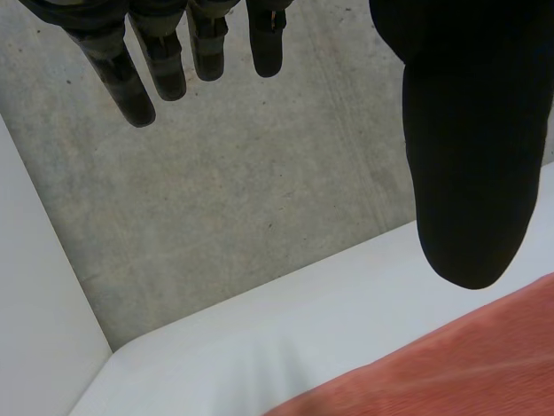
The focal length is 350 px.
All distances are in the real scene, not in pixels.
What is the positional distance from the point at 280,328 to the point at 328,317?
0.068 meters

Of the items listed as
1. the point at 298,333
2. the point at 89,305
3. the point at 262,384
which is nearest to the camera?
the point at 262,384

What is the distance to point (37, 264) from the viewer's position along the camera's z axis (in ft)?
1.727

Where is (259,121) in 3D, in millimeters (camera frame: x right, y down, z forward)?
(-33, -161, 646)

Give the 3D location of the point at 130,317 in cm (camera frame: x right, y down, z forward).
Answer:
(-27.3, 20.4, 64.7)

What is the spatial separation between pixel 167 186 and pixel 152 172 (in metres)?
0.037

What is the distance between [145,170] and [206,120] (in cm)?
14.2

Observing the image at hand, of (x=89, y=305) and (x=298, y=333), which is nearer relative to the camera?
(x=298, y=333)

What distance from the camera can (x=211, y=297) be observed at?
66.1cm

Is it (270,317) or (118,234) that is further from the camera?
(118,234)

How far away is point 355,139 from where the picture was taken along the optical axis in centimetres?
67.1

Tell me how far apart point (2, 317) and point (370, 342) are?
1.450 feet

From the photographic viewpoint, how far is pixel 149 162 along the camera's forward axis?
629mm

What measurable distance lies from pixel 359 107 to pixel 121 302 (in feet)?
1.900

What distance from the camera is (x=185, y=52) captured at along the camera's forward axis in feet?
2.031

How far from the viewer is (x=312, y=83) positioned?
652 millimetres

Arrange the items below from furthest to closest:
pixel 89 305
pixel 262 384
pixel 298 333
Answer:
pixel 89 305 > pixel 298 333 > pixel 262 384

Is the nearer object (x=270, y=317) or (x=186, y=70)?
(x=270, y=317)

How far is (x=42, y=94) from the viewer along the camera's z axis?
1.966 ft

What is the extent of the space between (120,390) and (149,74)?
50.3cm

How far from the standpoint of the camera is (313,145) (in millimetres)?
662

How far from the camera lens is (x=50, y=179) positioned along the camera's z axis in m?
0.612

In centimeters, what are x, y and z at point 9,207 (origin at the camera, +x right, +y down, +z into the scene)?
(-39.8, -0.1, 51.5)
